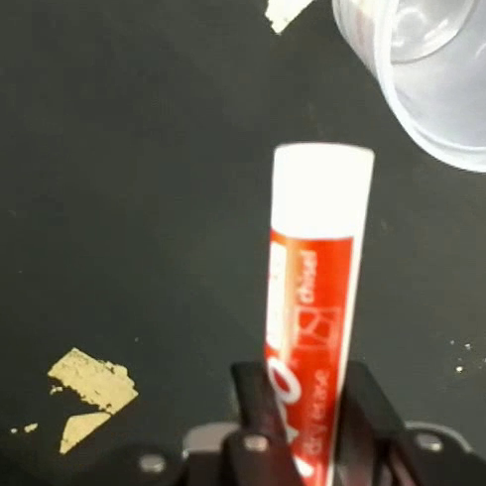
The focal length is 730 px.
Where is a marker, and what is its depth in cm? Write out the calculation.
Pixel: (316, 300)
Opposite edges: (266, 316), (351, 327)
Size in pixels = sqrt((351 - 266)^2 + (327 - 316)^2) = 86 px
Actual size ≈ 1.7 cm
Distance from the camera = focal length * actual size / size in pixels = 730 * 1.7 / 86 = 14.4 cm
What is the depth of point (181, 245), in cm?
38.8
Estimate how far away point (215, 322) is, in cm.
41.8
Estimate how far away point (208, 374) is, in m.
0.44
